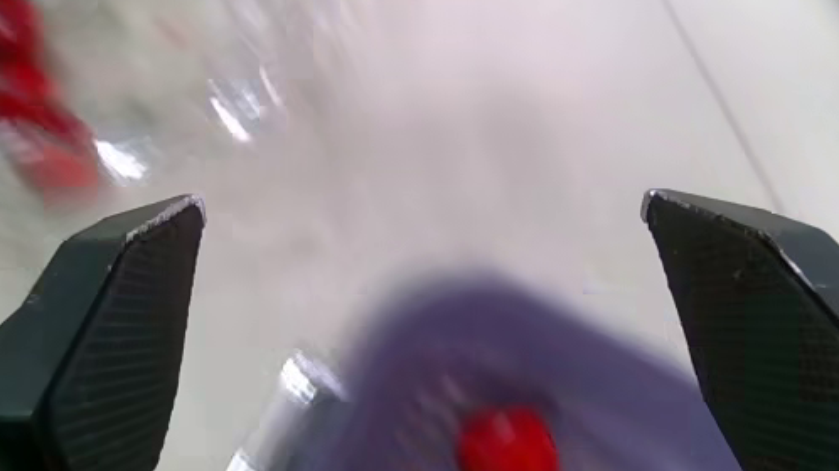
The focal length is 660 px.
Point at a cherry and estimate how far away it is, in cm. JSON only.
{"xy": [507, 455], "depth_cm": 20.6}
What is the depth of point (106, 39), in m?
0.30
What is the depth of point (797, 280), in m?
0.07
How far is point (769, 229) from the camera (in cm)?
7.4
